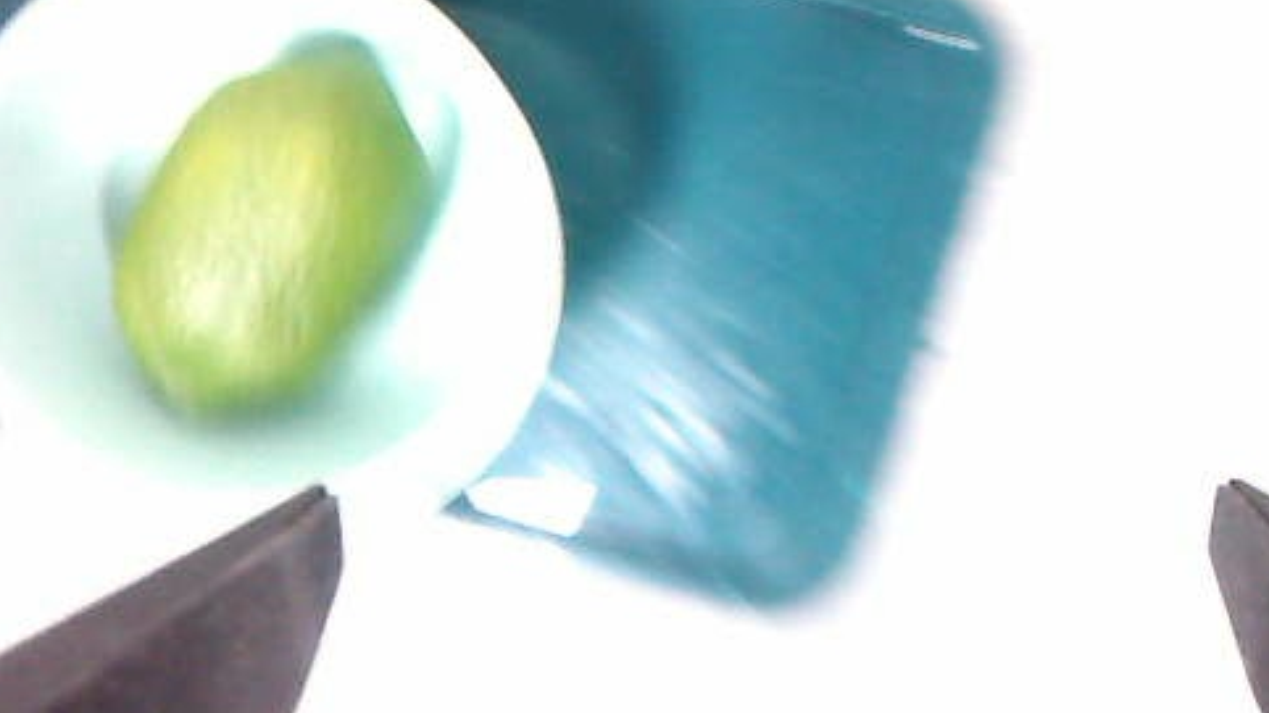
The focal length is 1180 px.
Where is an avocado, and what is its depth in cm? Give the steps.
Pixel: (269, 235)
Endpoints: (149, 383), (384, 79)
Span in pixels = sqrt((384 - 149)**2 + (383 - 79)**2) = 384 px
Physical span ~ 7.9 cm
Depth = focal length * physical span / span in pixels = 1180 * 7.9 / 384 = 24.3 cm
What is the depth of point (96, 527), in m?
0.298
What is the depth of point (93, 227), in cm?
24.7
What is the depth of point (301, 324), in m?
0.240
